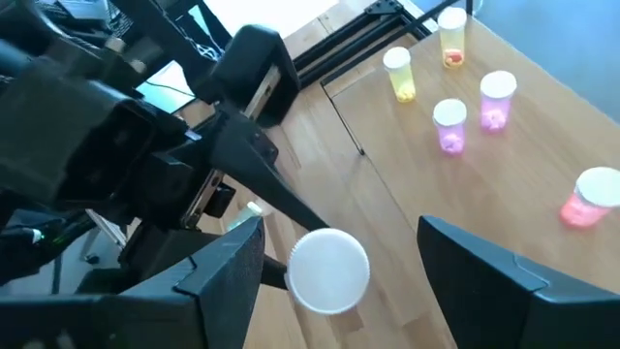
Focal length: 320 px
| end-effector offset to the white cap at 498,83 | right by 6 inches, up by 1 inch and forward by 7 inches |
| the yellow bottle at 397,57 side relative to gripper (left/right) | right |
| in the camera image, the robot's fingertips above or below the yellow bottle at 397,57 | below |
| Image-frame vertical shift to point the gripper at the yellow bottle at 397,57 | up |
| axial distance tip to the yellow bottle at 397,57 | 10 inches |
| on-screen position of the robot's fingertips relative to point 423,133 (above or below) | below |
